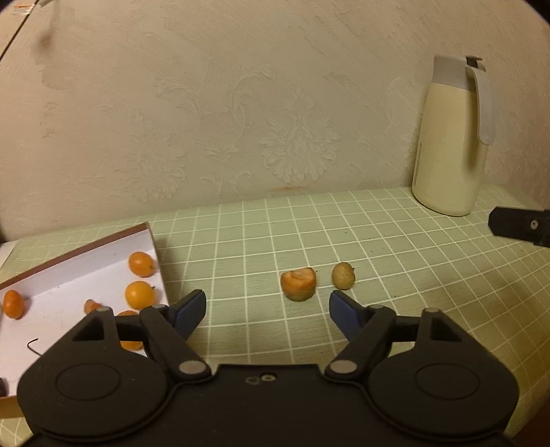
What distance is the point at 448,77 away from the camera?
0.267 metres

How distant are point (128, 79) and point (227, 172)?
243mm

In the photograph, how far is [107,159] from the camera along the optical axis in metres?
0.383

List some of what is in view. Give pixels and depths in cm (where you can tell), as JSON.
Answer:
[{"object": "small brownish-green fruit", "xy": [343, 275], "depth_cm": 25.5}, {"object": "grey handle", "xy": [485, 111]}, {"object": "green checked tablecloth", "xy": [395, 247], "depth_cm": 31.5}]

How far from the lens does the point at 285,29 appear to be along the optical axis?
0.305 meters

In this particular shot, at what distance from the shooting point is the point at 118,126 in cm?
35.5

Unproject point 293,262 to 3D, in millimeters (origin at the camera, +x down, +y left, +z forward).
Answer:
(36, -27, 310)

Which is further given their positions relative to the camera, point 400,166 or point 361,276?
point 400,166

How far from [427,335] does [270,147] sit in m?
0.394

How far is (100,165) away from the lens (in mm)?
387

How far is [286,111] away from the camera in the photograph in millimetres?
385

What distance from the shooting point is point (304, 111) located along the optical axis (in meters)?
0.387

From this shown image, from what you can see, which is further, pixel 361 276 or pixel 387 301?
pixel 361 276

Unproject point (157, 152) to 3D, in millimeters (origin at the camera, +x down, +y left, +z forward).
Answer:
(-137, 193, 395)

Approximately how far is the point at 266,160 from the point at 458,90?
1.125 ft

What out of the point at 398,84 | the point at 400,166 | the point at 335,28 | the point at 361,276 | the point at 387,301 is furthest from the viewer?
the point at 400,166

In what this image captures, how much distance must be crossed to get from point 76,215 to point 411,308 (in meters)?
0.604

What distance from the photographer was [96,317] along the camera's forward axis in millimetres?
78
